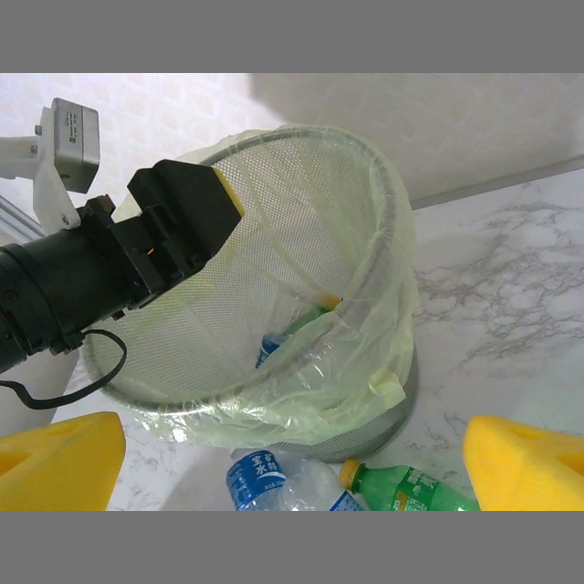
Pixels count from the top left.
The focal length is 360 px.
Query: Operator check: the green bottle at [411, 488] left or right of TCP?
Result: right
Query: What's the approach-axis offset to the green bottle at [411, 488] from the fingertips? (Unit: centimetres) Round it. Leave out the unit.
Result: 15
